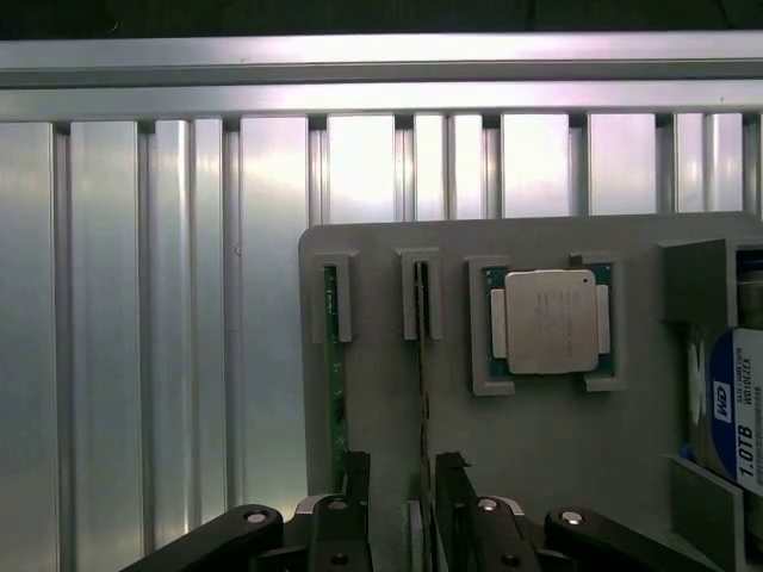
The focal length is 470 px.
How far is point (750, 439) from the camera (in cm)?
16.7
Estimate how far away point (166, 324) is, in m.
0.21
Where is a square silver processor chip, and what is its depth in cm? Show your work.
Position in the image: (552, 333)
Endpoints: (550, 271), (553, 373)
Size in the image = √((553 − 550)² + (373 − 271)²) = 102 px
Physical size ≈ 4.2 cm
Depth = focal length × physical size / size in the image = 470 × 4.2 / 102 = 19.4 cm
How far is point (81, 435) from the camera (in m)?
0.21
